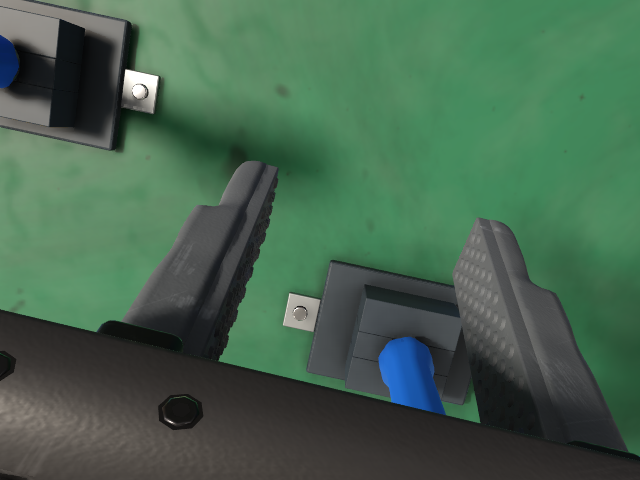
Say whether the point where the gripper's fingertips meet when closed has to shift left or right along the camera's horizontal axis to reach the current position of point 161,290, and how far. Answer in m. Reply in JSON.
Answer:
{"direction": "left", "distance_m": 0.041}

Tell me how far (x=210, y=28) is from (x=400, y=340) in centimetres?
22.1

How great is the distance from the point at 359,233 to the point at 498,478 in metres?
0.297

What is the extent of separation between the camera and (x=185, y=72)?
340mm

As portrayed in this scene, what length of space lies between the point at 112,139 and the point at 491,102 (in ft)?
0.781

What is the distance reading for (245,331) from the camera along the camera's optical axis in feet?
1.223

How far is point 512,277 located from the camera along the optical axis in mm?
123

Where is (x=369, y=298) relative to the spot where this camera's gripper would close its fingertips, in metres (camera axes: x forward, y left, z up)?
(0.173, -0.016, -0.040)

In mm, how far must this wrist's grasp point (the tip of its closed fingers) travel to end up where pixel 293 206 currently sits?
205

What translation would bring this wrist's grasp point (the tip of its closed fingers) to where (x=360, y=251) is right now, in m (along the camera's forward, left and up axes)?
(0.206, -0.013, -0.013)

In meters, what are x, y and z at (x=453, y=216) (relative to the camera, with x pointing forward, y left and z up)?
(0.351, -0.086, 0.015)

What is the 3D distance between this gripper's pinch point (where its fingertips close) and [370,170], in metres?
0.200

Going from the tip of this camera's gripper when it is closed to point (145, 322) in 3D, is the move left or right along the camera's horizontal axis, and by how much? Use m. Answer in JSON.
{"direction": "left", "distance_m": 0.041}

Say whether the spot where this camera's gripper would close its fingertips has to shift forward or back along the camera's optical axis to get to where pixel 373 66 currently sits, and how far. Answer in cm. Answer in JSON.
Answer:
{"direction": "forward", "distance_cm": 18.2}

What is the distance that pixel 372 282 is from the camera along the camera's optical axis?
0.354 m

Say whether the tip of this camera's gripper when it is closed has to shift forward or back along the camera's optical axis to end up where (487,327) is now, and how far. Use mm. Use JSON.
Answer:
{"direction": "back", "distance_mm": 33}

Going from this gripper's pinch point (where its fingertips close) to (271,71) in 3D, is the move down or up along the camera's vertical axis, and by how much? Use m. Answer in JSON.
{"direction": "up", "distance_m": 0.100}

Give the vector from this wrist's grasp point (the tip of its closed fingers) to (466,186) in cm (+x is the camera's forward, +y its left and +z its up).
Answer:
(19.5, -8.0, 2.9)

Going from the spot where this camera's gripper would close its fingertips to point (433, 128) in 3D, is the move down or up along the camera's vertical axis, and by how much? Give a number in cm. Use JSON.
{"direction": "up", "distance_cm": 6.5}

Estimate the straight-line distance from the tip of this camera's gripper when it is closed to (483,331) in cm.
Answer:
4.6
